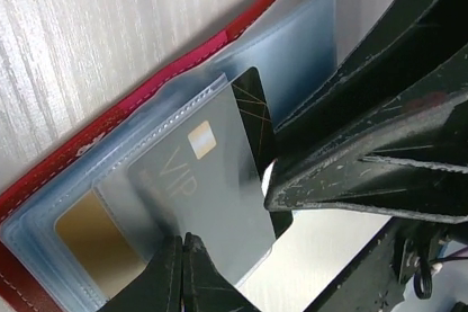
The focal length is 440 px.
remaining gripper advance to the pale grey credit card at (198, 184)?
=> 0.014 m
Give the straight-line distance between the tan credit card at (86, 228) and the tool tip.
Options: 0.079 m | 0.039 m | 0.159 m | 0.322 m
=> 0.039 m
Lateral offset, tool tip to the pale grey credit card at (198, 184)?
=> right 0.005 m
